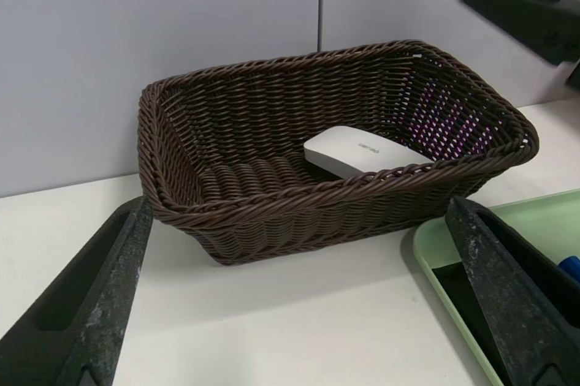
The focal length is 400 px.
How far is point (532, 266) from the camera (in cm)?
8.7
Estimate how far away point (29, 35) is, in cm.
33.6
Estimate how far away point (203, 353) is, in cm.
29.6
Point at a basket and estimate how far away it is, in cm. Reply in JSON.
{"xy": [235, 189], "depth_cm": 40.6}
